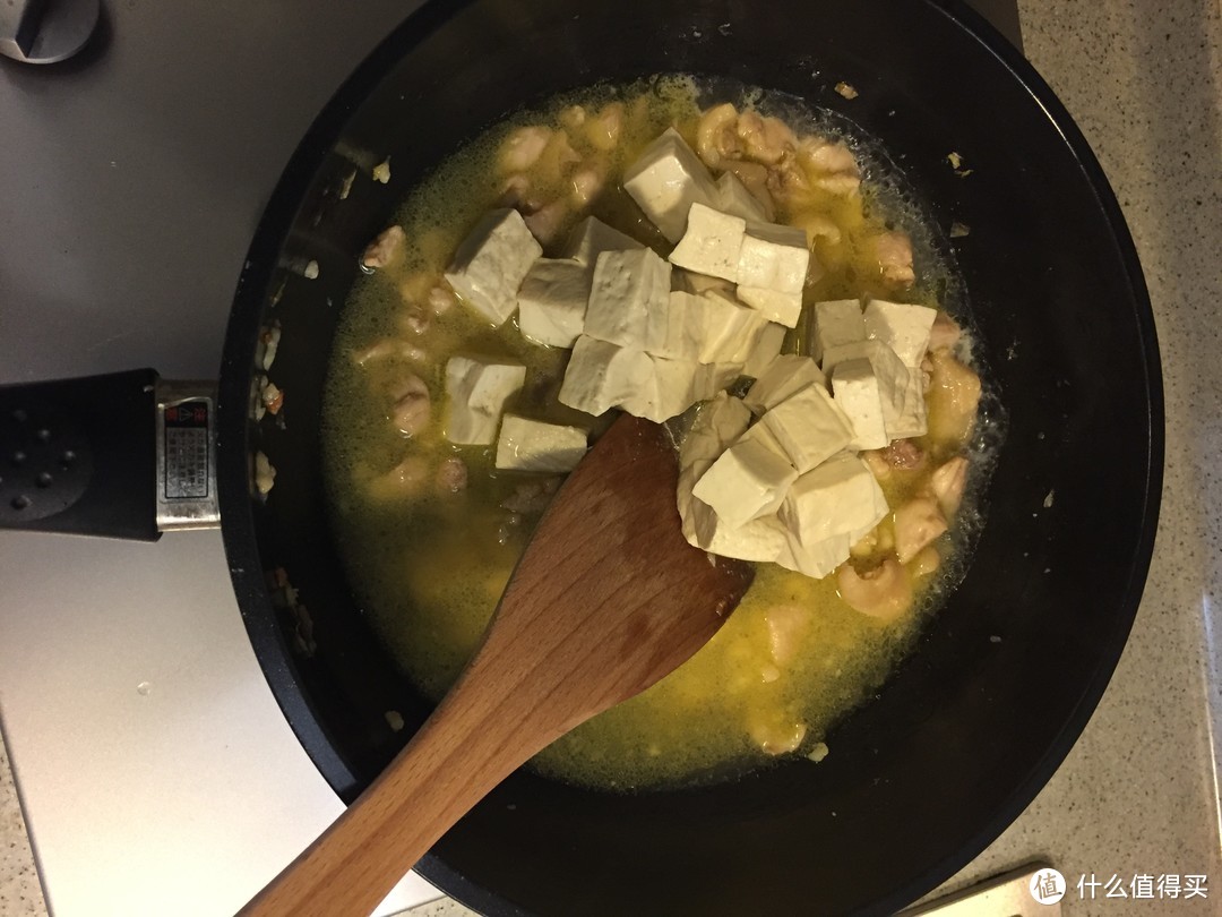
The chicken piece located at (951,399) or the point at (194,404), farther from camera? The chicken piece located at (951,399)
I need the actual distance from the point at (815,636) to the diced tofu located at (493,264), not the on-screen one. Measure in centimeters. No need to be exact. 16 centimeters
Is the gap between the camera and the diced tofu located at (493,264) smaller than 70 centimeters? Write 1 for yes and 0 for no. 1
